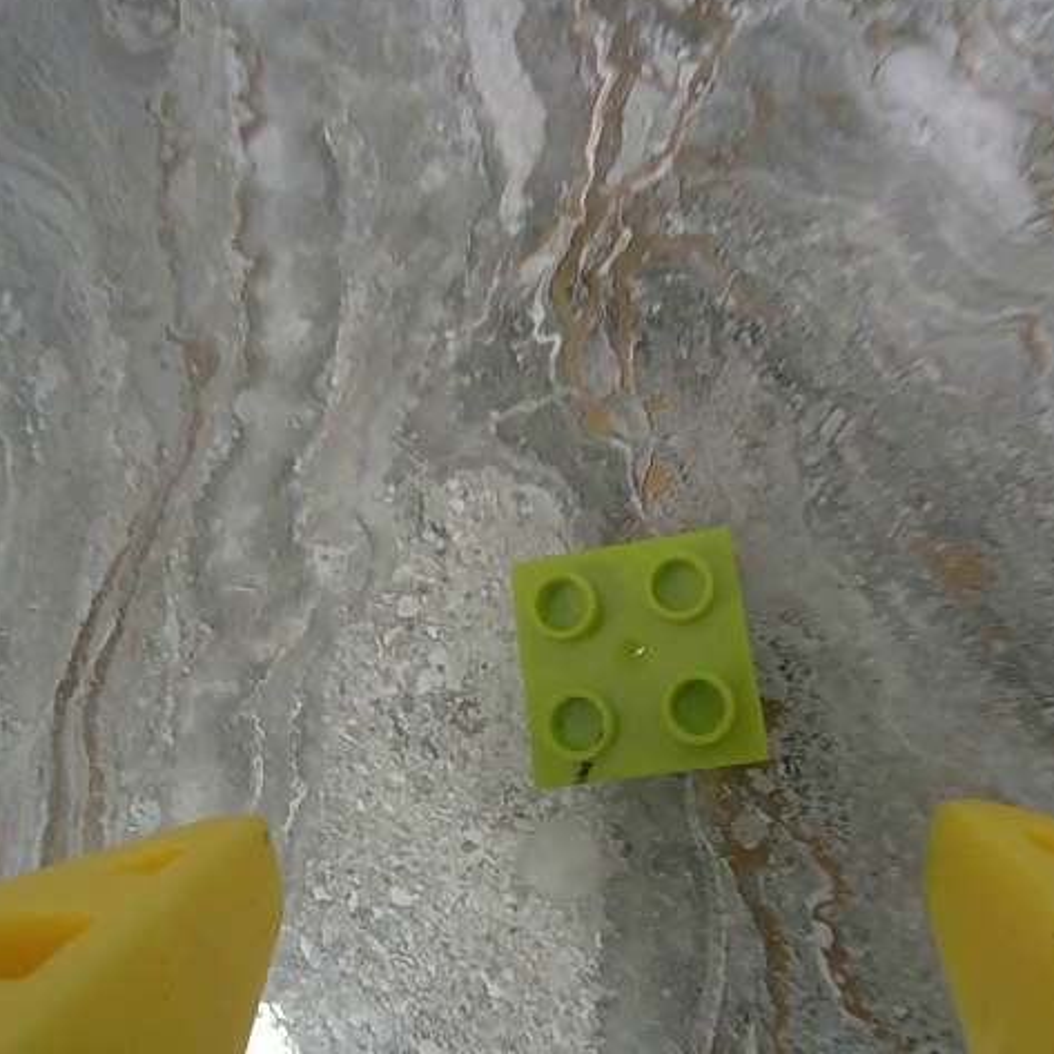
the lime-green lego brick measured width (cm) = 3.1
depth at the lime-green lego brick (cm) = 11.8
